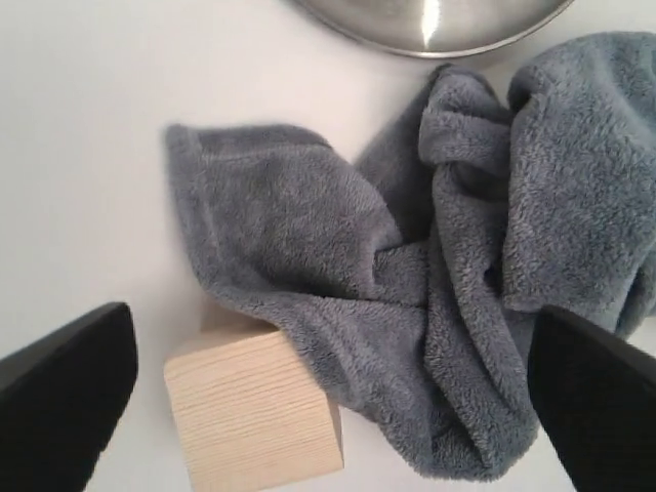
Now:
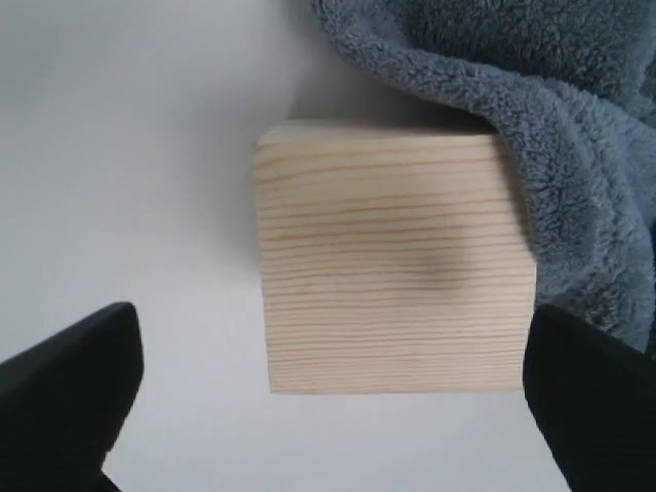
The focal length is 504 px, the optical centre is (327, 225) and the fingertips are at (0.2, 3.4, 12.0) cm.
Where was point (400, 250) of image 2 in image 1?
[251, 400]
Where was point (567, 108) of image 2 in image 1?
[312, 310]
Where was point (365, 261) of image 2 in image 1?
[234, 411]
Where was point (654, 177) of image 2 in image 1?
[386, 329]
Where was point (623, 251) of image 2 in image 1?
[364, 375]
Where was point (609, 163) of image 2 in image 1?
[340, 332]
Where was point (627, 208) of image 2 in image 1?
[358, 352]
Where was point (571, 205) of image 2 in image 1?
[321, 358]
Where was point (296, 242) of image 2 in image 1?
[195, 408]
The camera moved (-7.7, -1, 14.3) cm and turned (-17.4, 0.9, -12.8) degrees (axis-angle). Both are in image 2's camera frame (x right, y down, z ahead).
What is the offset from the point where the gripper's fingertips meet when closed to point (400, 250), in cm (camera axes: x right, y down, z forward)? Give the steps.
Same point in image 1: (251, 400)
Lens distortion: small
With the camera's turn undone = (251, 400) rotated by (17.4, -0.9, 12.8) degrees = (228, 221)
Parallax in x = 228 - 400 = -172 px
Pixels from centre = 228 - 327 = -99 px
Depth = (focal length * move right - pixels from centre * move ahead) / parallax = (504 * (-7.7) - (-99) * 14.3) / (-172) = (-3880.8 - (-1415.7)) / (-172) = -2465.1 / (-172) = 14.3 cm
Right of the camera = (x - centre x) * depth / focal length = (400 - 327) * 14.3 / 504 = 2.1 cm
Down from the camera = (y - centre y) * depth / focal length = (250 - 225) * 14.3 / 504 = 0.7 cm
From the fingertips = (right, down, depth) - fingertips = (2.1, 0.7, 14.3) - (0.2, 3.4, 12.0) = (1.9, -2.7, 2.3) cm
Between the fingers? no
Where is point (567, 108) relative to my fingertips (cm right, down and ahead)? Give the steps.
Same point in image 1: (312, 310)
Lens distortion: small
With the camera's turn undone = (312, 310) rotated by (17.4, -0.9, 12.8) degrees = (303, 151)
Parallax in x = 303 - 567 = -264 px
Pixels from centre = 303 - 327 = -24 px
Depth = (focal length * move right - pixels from centre * move ahead) / parallax = (504 * (-7.7) - (-24) * 14.3) / (-264) = (-3880.8 - (-343.2)) / (-264) = -3537.6 / (-264) = 13.4 cm
Right of the camera = (x - centre x) * depth / focal length = (567 - 327) * 13.4 / 504 = 6.4 cm
Down from the camera = (y - centre y) * depth / focal length = (108 - 225) * 13.4 / 504 = -3.1 cm
From the fingertips = (right, down, depth) - fingertips = (6.4, -3.1, 13.4) - (0.2, 3.4, 12.0) = (6.2, -6.5, 1.4) cm
Between the fingers? no
